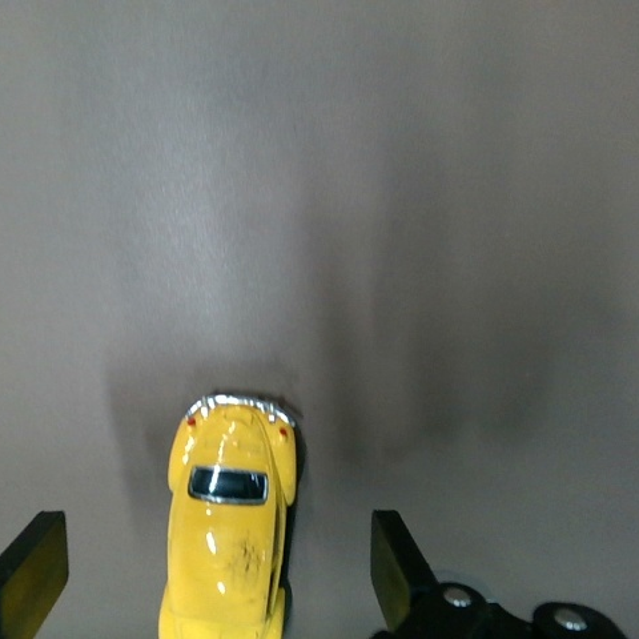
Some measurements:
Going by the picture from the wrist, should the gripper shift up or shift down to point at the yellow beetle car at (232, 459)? Up.
